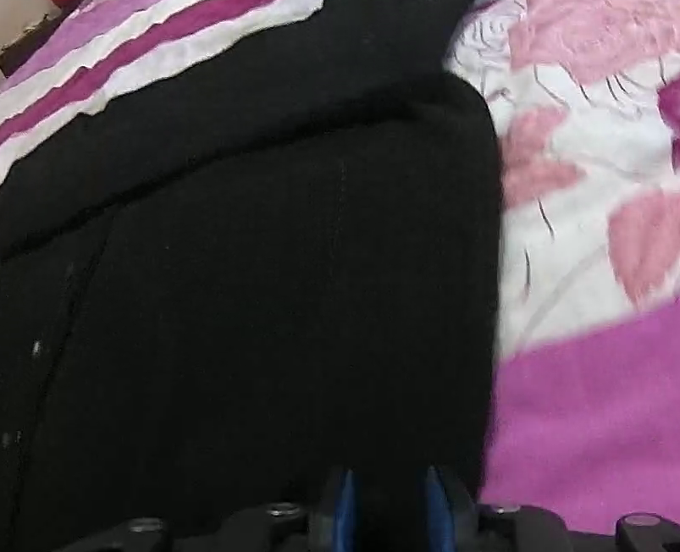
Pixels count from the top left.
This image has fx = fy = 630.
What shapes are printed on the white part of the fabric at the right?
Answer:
Flowers and leaves
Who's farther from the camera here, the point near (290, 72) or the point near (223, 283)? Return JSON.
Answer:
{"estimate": "point near (290, 72)"}
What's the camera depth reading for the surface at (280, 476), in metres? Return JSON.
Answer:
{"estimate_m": 0.182}
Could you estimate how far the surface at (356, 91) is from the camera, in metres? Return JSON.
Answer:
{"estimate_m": 0.323}
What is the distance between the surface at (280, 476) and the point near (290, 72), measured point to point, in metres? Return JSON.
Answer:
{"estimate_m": 0.294}
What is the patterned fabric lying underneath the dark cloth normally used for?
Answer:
It looks like bedding, which is normally used to cover a bed.
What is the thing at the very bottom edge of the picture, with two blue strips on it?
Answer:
A gripper
